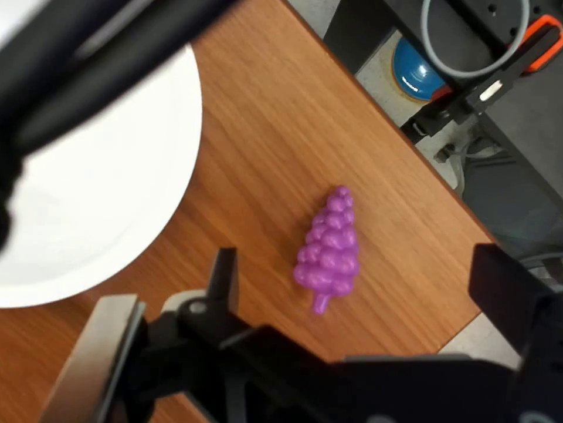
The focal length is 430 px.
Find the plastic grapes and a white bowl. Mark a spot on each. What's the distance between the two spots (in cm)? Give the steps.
Plastic grapes: pixel (330, 252), depth ≈ 27.7 cm
White bowl: pixel (105, 205), depth ≈ 28.2 cm
Offset across the image ≈ 15.0 cm
Depth offset = 28.2 - 27.7 = 0.5 cm
Straight-line distance = √(offset across the image² + depth offset²) = √(15.0² + 0.5²) = 15.0 cm
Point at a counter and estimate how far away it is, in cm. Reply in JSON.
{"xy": [264, 135], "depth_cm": 30.1}
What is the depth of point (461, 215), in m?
0.309
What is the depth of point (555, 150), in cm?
35.8
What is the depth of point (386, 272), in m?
0.309
